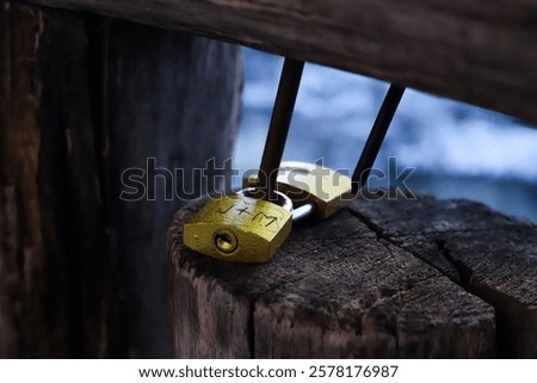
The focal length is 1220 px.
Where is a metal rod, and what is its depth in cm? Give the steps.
Position in the image: (279, 125)
Edge pixels: (264, 198), (294, 60)
Apparent size = sqrt((294 - 264)**2 + (198 - 60)**2) = 141 px
True size ~ 5.7 cm
Distance from the camera = focal length * true size / apparent size = 1220 * 5.7 / 141 = 49.3 cm
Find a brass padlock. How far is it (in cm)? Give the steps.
Position in the image: (312, 186)
Edge pixels: (246, 178), (355, 196)
Apparent size = sqrt((355 - 246)**2 + (196 - 178)**2) = 110 px
True size ~ 4.9 cm
Distance from the camera = focal length * true size / apparent size = 1220 * 4.9 / 110 = 54.3 cm
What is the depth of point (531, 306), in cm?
47.5
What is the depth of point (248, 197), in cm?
51.6
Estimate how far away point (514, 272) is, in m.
0.499
